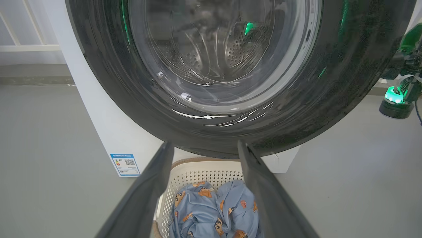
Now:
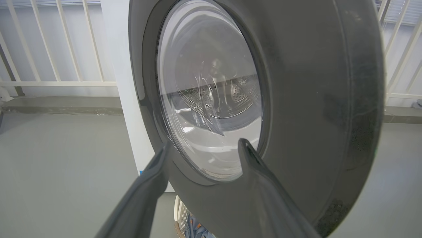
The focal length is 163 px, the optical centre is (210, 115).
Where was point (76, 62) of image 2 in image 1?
[36, 21]
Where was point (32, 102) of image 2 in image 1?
out of view
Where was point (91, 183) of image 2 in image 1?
[59, 167]
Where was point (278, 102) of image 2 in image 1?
moved
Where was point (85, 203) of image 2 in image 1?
[52, 191]
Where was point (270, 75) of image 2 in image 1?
moved
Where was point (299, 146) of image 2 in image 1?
moved
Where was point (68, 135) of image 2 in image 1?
[34, 110]
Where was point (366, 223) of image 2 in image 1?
[369, 206]
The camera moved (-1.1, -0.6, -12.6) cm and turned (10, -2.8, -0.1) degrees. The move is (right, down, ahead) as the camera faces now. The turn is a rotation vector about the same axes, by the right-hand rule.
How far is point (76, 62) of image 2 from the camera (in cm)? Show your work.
Match in image 1: (36, 21)
Lens distortion: too large to triangulate
Depth ≈ 115.2 cm
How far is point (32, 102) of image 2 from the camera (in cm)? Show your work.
Match in image 1: out of view, so can't triangulate
Depth ≈ 122.1 cm
